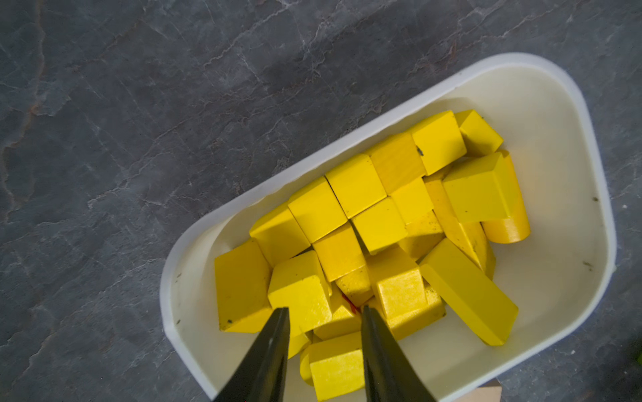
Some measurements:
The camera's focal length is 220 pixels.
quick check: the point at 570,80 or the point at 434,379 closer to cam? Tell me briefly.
The point at 570,80 is in front.
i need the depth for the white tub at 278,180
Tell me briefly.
Its depth is about 0.108 m.
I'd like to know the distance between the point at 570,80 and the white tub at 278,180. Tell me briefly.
I get 0.154 m.
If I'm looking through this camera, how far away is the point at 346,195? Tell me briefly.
0.147 m from the camera.
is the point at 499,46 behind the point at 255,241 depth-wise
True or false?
True
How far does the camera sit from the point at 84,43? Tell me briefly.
0.148 m or so.
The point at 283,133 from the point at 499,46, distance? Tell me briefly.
It comes to 0.173 m.
